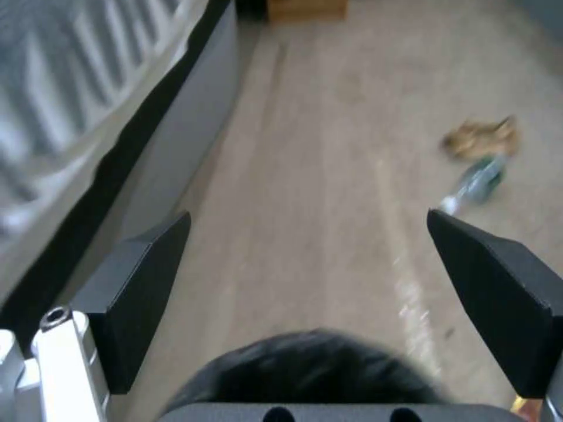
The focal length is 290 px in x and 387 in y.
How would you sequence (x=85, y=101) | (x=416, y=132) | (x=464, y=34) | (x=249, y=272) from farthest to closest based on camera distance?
(x=464, y=34) → (x=416, y=132) → (x=249, y=272) → (x=85, y=101)

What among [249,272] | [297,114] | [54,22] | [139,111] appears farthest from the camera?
[297,114]

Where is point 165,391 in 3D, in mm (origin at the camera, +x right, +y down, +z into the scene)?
(-203, 227, 488)

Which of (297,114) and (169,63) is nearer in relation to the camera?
(169,63)

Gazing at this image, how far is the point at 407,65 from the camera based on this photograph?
1103mm

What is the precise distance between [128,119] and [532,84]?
3.952 feet

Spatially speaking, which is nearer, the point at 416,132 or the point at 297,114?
the point at 416,132

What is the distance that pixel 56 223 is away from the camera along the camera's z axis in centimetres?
32.9

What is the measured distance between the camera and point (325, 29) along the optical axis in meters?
1.40

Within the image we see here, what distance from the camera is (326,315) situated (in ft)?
1.77

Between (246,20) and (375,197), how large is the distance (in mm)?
1230

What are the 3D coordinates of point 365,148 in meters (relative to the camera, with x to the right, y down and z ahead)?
(0.232, -0.141, 0.822)

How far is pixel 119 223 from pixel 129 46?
27.2 centimetres

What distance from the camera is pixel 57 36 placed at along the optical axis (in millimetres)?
296

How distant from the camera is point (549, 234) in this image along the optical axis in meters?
0.60

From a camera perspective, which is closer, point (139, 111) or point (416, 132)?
point (139, 111)

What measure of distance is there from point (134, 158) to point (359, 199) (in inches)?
19.58

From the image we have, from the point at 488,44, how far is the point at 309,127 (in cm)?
84.7

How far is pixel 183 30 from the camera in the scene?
1.902 feet

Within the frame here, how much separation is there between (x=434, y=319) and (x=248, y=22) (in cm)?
145.8

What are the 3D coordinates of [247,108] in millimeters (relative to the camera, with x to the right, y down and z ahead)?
(-128, -280, 1010)

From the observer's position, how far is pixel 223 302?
576 millimetres

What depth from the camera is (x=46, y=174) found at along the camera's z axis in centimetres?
28.6
